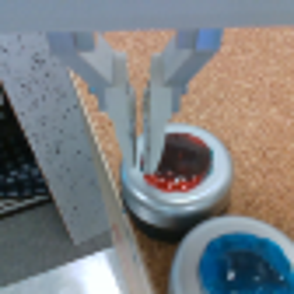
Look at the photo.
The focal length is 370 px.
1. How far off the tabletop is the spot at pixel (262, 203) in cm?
Its height is 0.0 cm.
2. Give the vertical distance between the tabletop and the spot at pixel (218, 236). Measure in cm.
Its height is 4.0 cm.
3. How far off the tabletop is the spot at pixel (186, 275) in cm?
It's 4.0 cm up.
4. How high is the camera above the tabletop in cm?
The camera is at 20.9 cm.
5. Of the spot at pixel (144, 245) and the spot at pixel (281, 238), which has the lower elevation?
The spot at pixel (144, 245) is lower.
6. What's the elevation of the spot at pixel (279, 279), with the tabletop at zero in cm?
Its height is 4.4 cm.
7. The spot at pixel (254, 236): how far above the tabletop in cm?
It's 4.4 cm up.
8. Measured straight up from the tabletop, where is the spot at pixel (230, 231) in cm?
It's 3.8 cm up.
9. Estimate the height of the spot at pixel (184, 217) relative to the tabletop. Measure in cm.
Its height is 2.8 cm.
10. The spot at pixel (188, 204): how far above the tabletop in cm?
Its height is 3.4 cm.
